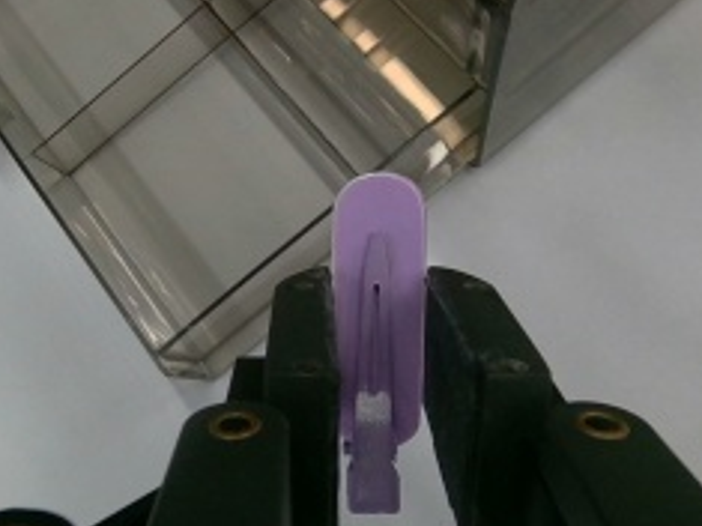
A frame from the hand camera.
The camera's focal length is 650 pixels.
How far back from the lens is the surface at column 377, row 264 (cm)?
9 centimeters.
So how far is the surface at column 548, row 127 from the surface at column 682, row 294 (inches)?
2 inches.
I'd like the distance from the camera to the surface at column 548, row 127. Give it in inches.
7 inches.
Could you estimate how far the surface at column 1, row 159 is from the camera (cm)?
20 centimeters.
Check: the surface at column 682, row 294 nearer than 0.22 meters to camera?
Yes.
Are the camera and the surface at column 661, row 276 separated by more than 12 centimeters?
Yes.
